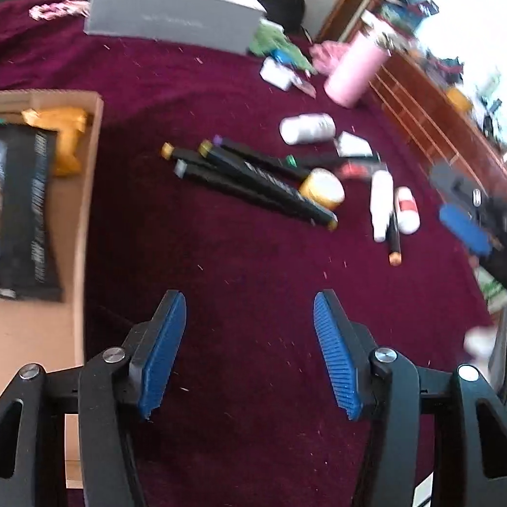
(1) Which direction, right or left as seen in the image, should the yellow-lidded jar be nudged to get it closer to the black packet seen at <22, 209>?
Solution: left
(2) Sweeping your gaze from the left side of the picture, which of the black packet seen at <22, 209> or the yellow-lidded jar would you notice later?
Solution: the yellow-lidded jar
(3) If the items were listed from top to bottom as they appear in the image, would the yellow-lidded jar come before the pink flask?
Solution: no
